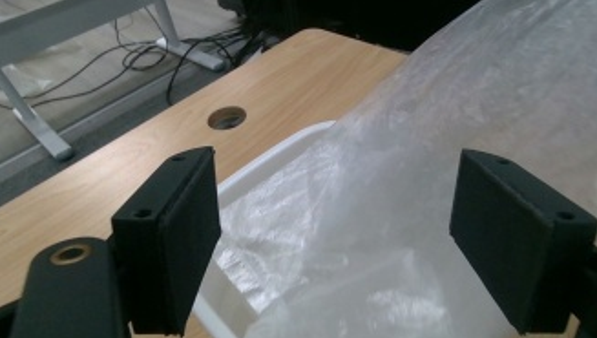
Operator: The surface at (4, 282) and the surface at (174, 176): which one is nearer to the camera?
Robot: The surface at (174, 176).
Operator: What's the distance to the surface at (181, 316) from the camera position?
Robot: 80 millimetres.
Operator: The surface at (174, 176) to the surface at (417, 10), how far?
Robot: 1356 millimetres.
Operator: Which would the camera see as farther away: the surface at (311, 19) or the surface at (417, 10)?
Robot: The surface at (311, 19).
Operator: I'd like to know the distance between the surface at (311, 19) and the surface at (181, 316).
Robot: 1651 millimetres.
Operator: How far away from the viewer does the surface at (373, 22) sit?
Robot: 1475 millimetres.
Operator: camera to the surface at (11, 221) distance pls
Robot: 413 millimetres.
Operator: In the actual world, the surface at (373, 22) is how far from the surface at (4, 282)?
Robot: 1396 millimetres.
